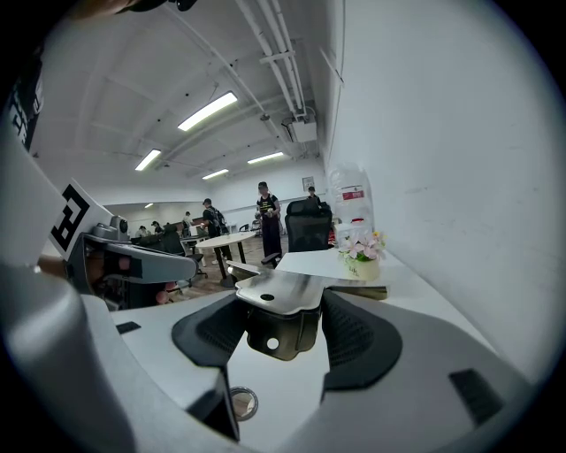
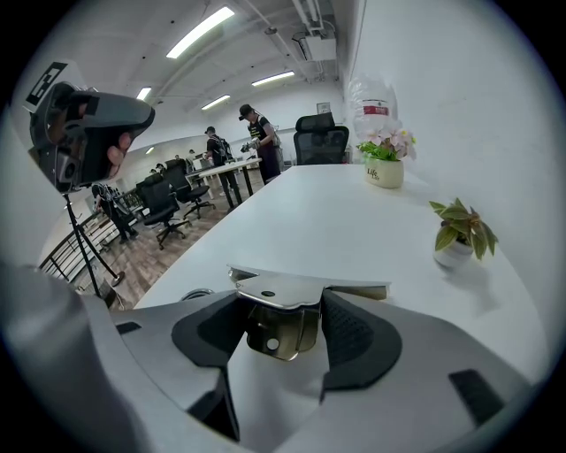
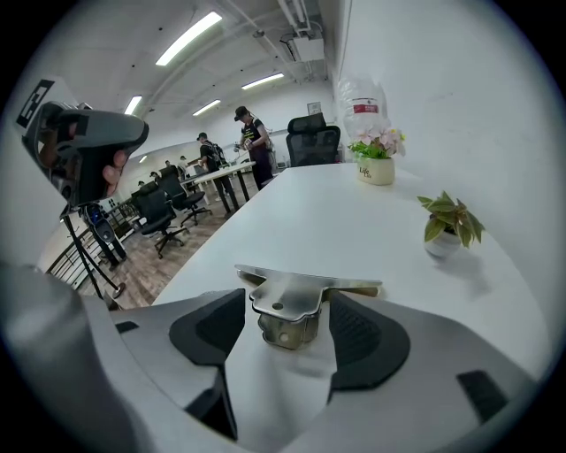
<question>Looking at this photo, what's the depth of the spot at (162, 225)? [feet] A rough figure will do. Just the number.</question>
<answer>5</answer>
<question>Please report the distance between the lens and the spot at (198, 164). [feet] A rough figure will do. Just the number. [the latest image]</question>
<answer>9</answer>
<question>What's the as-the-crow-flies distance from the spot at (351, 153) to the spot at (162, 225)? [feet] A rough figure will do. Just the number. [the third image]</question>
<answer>8</answer>
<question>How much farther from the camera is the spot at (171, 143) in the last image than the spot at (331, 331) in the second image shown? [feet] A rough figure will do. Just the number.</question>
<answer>12</answer>
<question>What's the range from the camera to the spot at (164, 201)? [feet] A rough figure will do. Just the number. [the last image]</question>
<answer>5</answer>
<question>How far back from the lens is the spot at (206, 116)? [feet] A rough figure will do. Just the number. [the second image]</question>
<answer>15</answer>
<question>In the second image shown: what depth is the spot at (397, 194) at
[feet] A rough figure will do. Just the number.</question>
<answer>1</answer>
